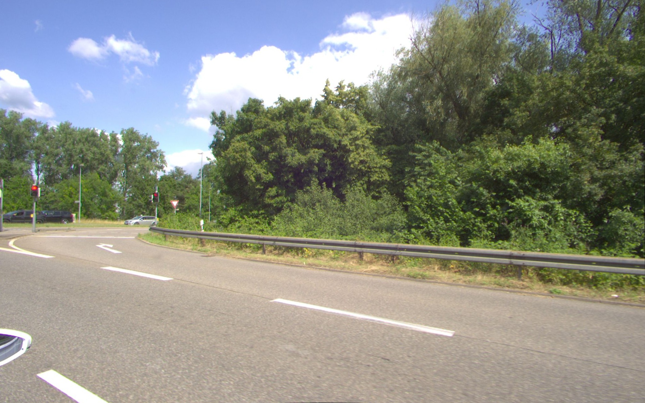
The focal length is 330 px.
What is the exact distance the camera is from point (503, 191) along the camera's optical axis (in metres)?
11.3

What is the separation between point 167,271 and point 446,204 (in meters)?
10.2

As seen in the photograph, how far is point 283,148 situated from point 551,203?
15912mm

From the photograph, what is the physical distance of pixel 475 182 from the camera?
12.7m

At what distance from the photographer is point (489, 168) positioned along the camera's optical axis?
452 inches

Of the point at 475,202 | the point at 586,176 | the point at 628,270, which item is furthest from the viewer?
the point at 475,202

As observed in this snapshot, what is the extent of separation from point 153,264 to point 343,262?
5.63m

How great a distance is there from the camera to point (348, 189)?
998 inches

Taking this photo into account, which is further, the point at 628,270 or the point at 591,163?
the point at 591,163

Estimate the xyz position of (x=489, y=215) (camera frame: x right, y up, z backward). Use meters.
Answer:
(5.57, -0.26, -11.01)

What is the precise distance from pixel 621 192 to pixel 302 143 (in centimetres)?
2015

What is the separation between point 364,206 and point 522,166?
12.0 metres

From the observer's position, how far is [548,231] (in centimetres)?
1024

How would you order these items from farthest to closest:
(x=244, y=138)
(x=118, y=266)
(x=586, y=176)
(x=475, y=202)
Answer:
(x=244, y=138) → (x=475, y=202) → (x=586, y=176) → (x=118, y=266)

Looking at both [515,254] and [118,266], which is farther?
[118,266]

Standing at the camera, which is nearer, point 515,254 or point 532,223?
point 515,254

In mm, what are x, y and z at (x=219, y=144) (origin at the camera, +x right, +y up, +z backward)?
(-9950, 5782, -31612)

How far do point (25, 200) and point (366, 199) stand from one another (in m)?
84.8

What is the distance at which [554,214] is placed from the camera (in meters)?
10.3

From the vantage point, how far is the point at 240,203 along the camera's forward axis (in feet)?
94.3

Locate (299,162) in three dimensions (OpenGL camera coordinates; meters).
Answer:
(-1.54, 2.91, -21.83)

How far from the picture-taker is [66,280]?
7118 millimetres

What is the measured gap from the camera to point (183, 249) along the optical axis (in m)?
14.2
